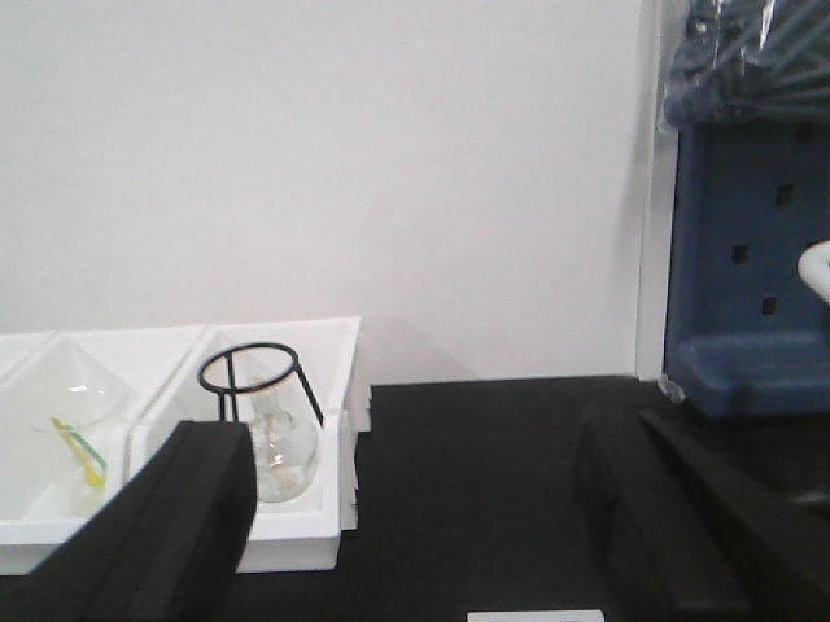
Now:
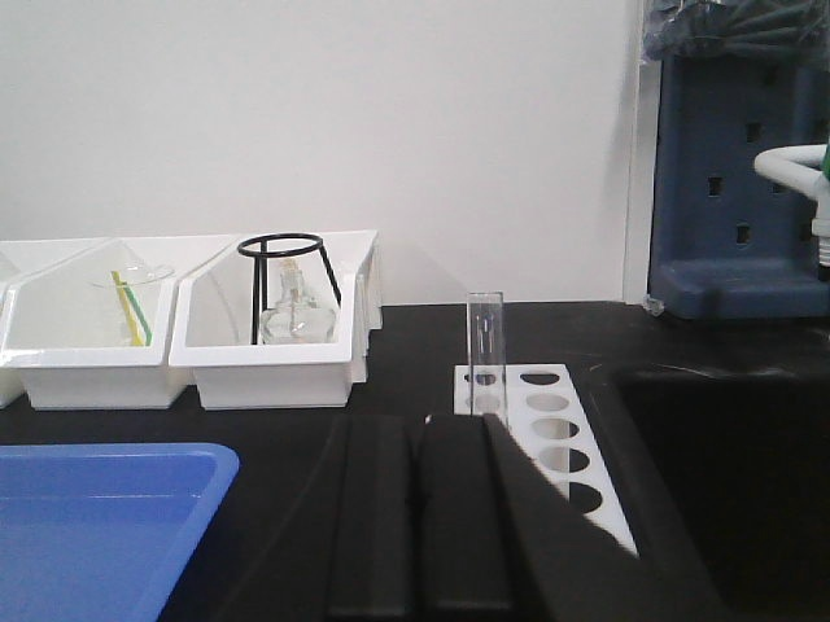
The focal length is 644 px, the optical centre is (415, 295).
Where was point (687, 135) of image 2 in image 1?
[710, 202]
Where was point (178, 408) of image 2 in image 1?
hidden
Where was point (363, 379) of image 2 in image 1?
[353, 525]
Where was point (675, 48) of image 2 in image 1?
[701, 116]
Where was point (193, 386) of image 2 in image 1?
hidden
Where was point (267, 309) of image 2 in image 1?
hidden
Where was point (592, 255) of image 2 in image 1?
[601, 327]
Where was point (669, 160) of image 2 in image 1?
[689, 228]
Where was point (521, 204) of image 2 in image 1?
[522, 274]
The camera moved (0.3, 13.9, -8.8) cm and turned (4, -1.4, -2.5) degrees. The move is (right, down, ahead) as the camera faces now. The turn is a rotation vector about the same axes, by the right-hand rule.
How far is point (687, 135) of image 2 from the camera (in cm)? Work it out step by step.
Match in image 1: (710, 202)
Lens distortion: small
Corrected for the turn = (710, 202) rotated by (-4, 1.4, 2.5) degrees = (730, 260)
Parallax in y = 260 − 135 = 125 px
Pixels from centre = 260 − 295 = -35 px
Depth = (focal length × move down − pixels from centre × move ahead) ÷ parallax = (644 × 13.9 − (-35) × (-8.8)) ÷ 125 = (8951.6 − 308) ÷ 125 = 8643.6 ÷ 125 = 69.1 cm
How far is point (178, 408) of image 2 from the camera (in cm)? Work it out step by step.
Match in image 1: hidden, so can't triangulate
Depth by eye ≈ 57.9 cm
